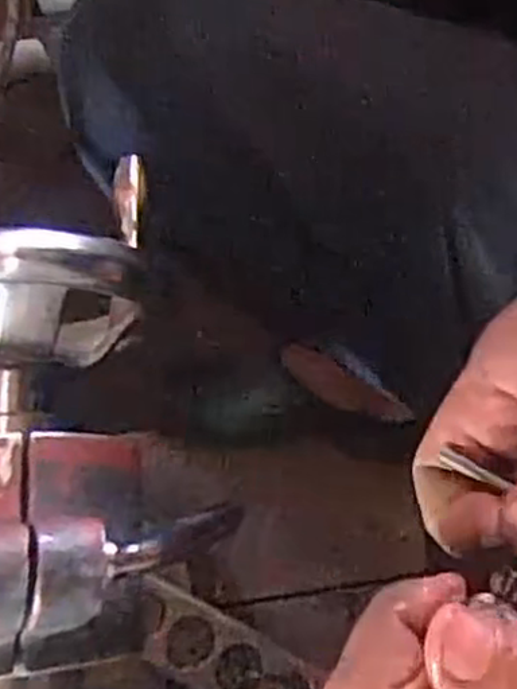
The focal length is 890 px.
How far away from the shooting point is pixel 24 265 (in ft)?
0.908

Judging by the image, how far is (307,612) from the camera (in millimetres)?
864

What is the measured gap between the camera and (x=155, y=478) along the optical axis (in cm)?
86.6

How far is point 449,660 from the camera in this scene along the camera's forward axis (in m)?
0.214

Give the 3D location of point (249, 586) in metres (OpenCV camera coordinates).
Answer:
(-0.002, 0.211, 0.866)

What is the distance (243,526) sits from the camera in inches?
34.34

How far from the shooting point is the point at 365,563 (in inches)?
34.48

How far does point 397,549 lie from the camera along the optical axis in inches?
34.70

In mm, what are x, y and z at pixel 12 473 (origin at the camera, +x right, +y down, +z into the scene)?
(-65, 33, 267)

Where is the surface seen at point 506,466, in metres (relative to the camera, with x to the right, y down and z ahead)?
(0.073, 0.035, 0.261)

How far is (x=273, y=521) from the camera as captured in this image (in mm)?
874

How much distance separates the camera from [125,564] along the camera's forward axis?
10.37 inches
